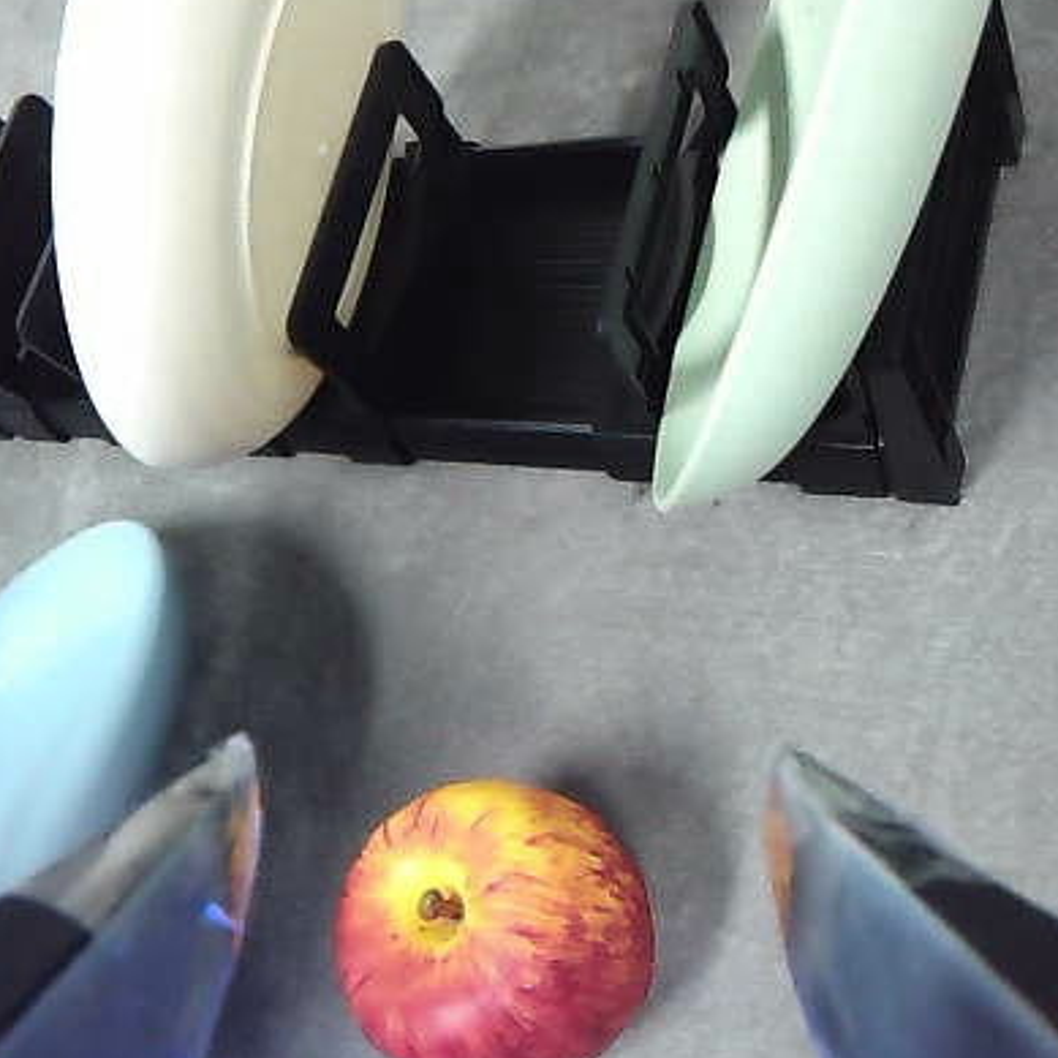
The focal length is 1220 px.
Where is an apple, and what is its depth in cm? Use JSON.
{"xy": [493, 934], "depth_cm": 26.9}
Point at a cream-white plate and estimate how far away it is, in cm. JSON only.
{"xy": [208, 153], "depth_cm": 28.2}
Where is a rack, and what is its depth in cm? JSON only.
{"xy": [493, 281], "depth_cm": 42.1}
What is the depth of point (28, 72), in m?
0.616
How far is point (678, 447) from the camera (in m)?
0.328
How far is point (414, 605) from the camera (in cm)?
39.3
